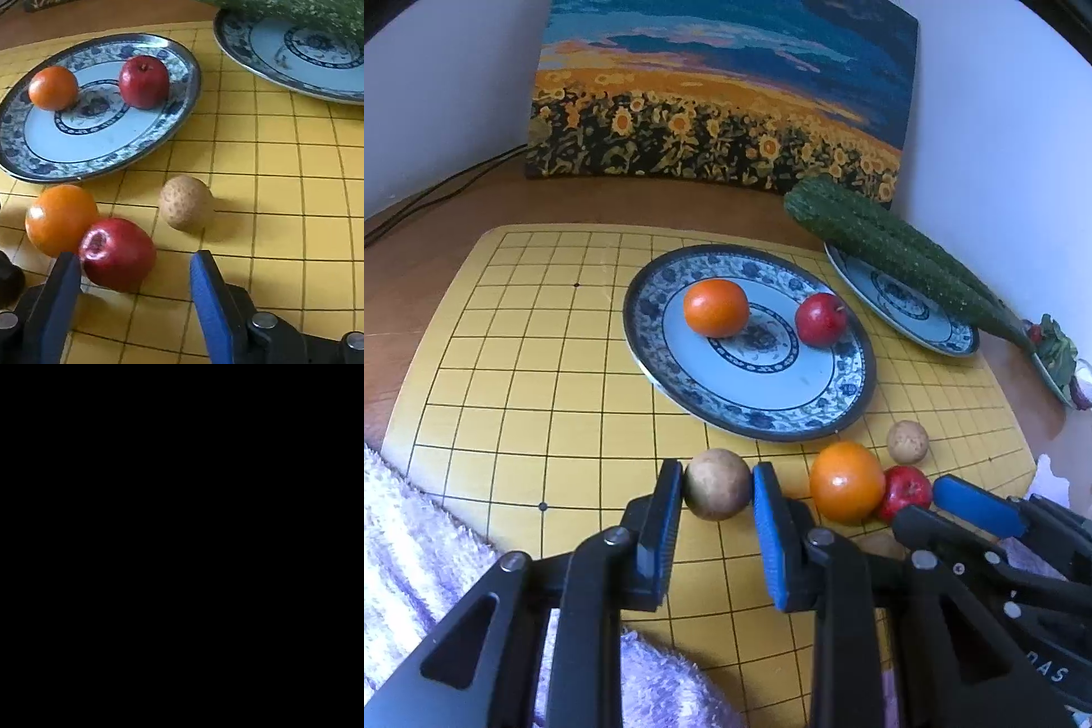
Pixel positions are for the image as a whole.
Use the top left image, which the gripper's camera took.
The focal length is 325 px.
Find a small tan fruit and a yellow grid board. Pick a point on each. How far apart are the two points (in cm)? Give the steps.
Small tan fruit: pixel (185, 202), depth ≈ 13.3 cm
Yellow grid board: pixel (346, 217), depth ≈ 12.9 cm
Difference in the image plane ≈ 7.9 cm
Depth difference = 13.3 - 12.9 = 0.4 cm
Distance = √(difference in the image plane² + depth difference²) = √(7.9² + 0.4²) = 7.9 cm
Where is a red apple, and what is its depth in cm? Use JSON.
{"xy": [118, 254], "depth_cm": 12.0}
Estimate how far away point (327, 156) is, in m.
0.152
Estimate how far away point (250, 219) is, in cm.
14.3
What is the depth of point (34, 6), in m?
0.410
